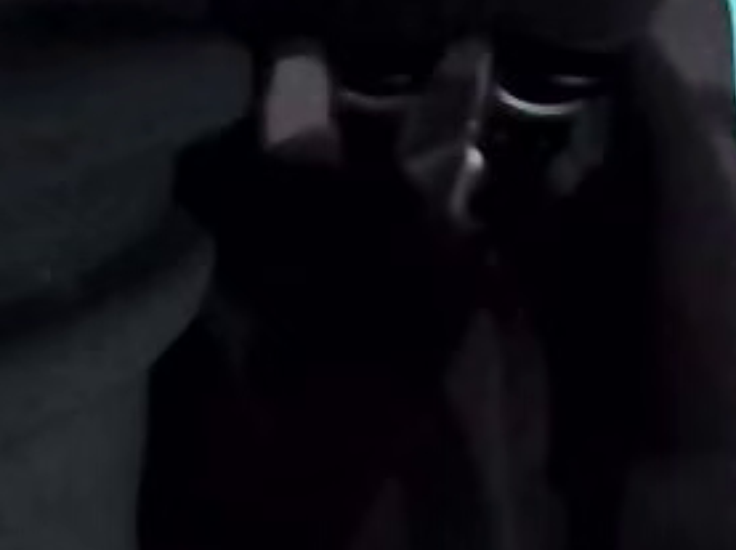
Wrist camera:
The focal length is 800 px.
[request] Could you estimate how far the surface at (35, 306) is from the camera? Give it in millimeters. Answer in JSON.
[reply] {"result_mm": 49}
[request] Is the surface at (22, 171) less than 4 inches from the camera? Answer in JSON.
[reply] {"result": true}
